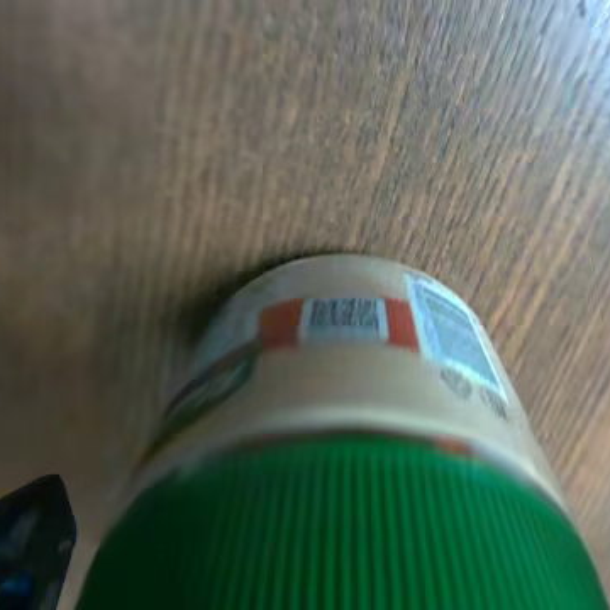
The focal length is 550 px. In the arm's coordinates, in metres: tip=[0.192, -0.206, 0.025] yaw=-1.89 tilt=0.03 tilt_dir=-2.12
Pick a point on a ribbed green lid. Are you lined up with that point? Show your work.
Ribbed green lid: at (354, 522)
Spot straight below the gripper: (361, 384)
Offset right in the image ≈ -0.002 m
Offset up in the image ≈ 0.033 m, ignoring height (the point only appears below the landing spot because of the viewpoint)
Image right, in the arm's axes = (cos(yaw), sin(yaw)) = (cos(-1.89), sin(-1.89)) = (-0.314, -0.949)
Image up, in the arm's axes = (-sin(yaw), cos(yaw)) = (0.949, -0.314)
Move = offset right × image right + offset up × image up = -0.002 × (-0.314, -0.949) + 0.033 × (0.949, -0.314) = (0.032, -0.008) m
Goal = tip + move = (0.192, -0.206) + (0.032, -0.008) = (0.224, -0.214) m
Distance to move = √(0.032² + (-0.008)²) = 0.033 m
Lined up (within 0.02 m)? 0.033 ≥ 0.02, so no
